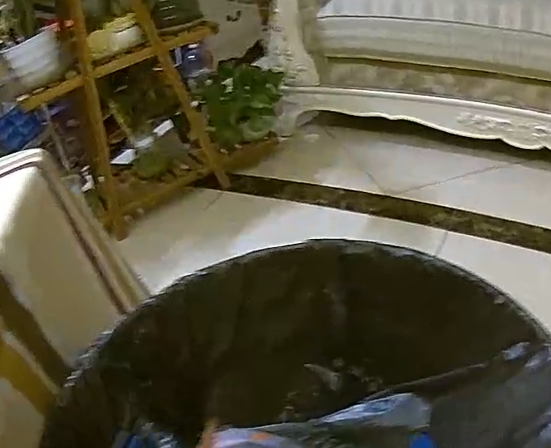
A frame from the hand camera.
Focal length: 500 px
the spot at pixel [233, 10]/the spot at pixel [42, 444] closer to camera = the spot at pixel [42, 444]
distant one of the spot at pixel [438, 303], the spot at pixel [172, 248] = the spot at pixel [172, 248]
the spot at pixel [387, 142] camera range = 62.6 inches
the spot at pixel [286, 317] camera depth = 12.9 inches
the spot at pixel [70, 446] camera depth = 9.1 inches
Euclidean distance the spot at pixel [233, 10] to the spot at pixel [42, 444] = 97.3 inches
